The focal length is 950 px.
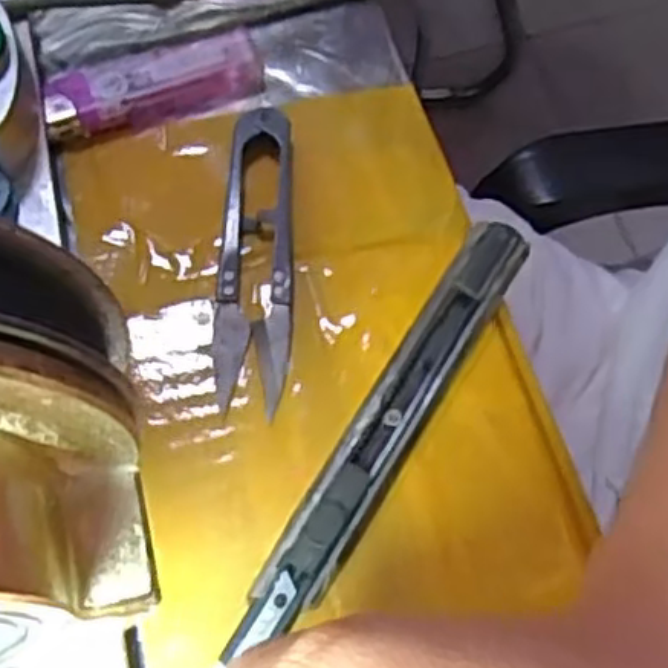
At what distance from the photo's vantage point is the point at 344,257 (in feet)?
0.99

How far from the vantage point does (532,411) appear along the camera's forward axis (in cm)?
28.9

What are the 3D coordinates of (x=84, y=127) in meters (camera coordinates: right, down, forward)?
(-0.083, -0.069, 0.310)

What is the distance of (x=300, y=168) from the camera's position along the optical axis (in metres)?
0.31

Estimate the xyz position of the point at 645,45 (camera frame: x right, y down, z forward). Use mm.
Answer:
(427, -399, 1334)

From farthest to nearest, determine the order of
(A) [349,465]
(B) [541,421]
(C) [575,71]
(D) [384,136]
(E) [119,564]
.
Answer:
1. (C) [575,71]
2. (D) [384,136]
3. (B) [541,421]
4. (A) [349,465]
5. (E) [119,564]

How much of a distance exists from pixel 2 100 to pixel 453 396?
0.517 ft

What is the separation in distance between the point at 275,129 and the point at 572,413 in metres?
0.17

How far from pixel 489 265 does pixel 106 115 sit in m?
0.14

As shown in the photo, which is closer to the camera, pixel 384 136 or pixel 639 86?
pixel 384 136

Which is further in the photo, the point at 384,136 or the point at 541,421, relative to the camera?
the point at 384,136

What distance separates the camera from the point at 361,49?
1.113 feet

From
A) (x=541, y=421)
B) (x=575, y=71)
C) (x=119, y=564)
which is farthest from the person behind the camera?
(x=575, y=71)

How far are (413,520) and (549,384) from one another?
151 mm

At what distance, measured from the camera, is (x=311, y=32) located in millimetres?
339

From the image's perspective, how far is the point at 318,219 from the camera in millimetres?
306

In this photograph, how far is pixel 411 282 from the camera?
0.985 ft

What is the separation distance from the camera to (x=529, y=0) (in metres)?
1.31

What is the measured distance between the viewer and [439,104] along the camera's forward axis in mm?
1247

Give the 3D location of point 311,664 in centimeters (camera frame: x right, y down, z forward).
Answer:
(-0.3, 4.6, 13.6)

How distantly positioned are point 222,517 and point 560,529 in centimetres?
9.5

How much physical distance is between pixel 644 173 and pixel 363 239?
21.4cm

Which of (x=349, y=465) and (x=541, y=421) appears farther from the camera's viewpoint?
(x=541, y=421)
